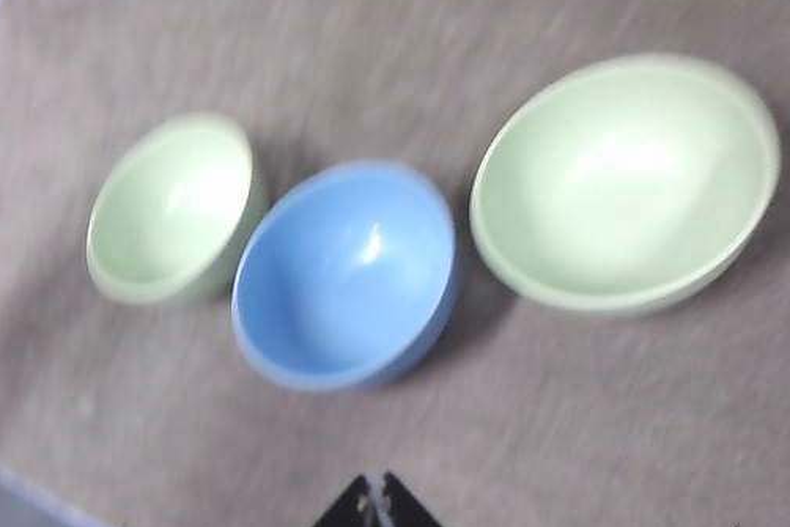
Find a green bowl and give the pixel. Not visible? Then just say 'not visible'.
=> (x=625, y=181)
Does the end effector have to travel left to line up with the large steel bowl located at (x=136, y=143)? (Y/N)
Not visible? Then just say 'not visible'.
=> not visible
